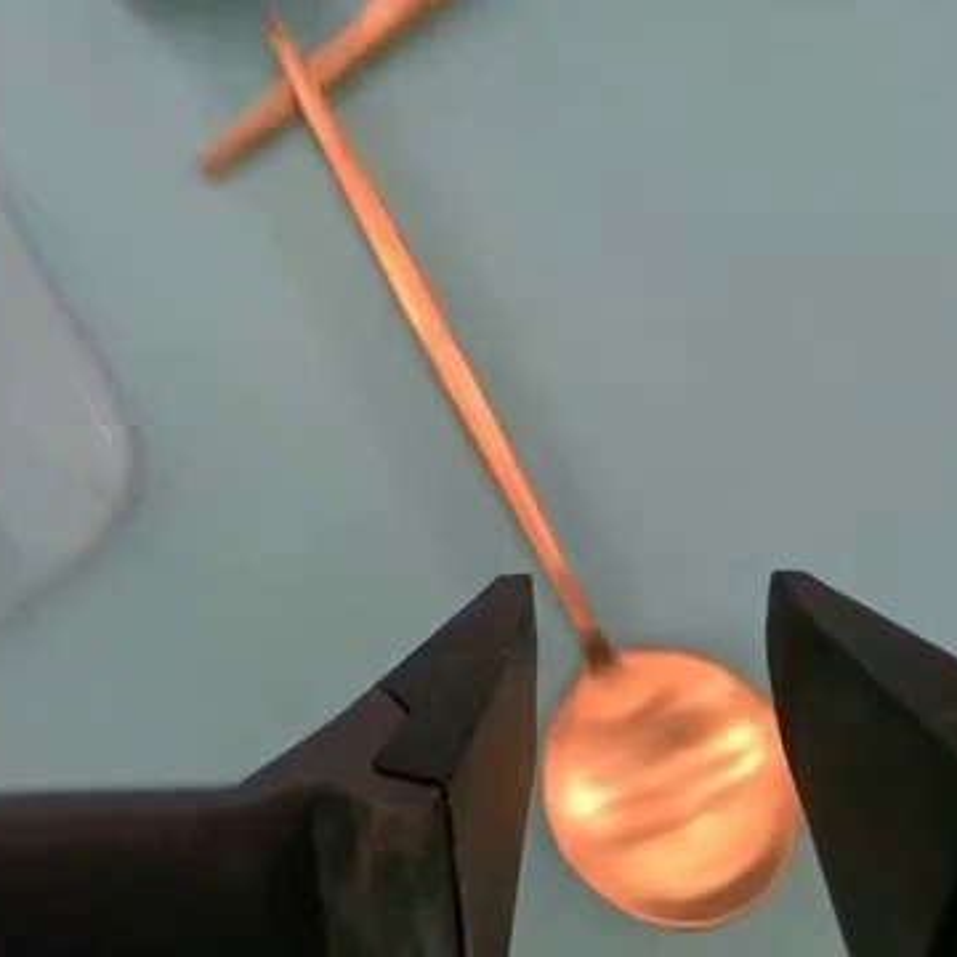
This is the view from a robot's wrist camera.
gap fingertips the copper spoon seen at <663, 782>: 8 cm.
